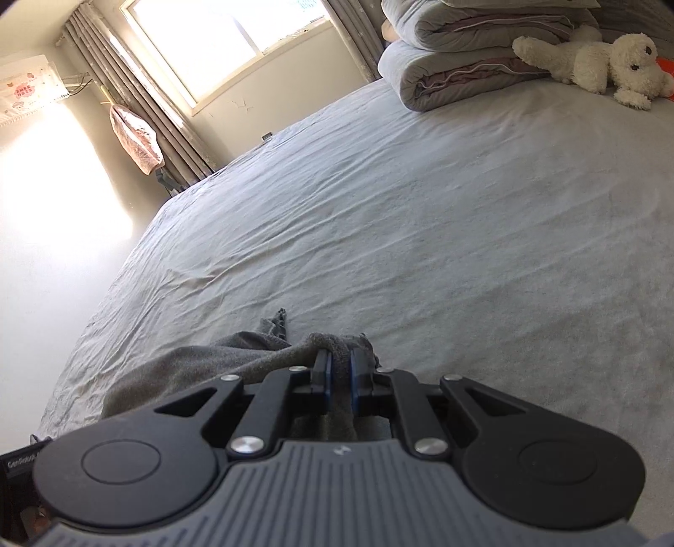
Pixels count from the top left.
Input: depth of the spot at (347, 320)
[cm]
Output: 31.4 cm.
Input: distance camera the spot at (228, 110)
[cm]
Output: 219.9 cm.
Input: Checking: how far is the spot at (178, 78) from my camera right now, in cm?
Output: 202.0 cm.
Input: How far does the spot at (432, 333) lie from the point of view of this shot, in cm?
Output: 25.1 cm.
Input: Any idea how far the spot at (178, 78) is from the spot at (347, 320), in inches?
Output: 111.3 in.
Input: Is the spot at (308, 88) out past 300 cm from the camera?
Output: Nope.
